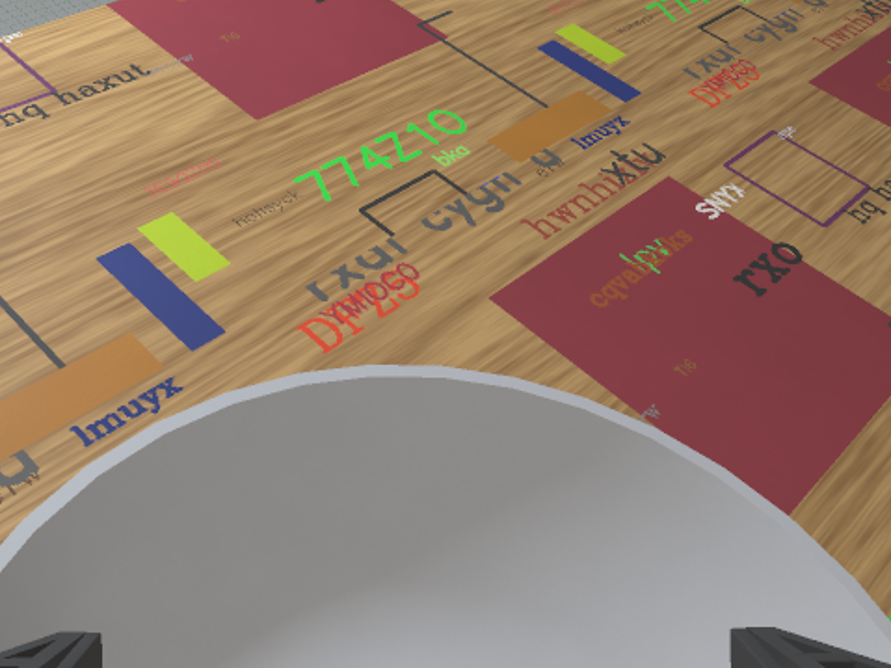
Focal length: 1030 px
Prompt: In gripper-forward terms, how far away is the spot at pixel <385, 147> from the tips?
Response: 17.2 cm

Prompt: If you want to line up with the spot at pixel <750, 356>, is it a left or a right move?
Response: Right

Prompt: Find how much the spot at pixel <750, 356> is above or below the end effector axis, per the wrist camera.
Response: Up 3.4 cm

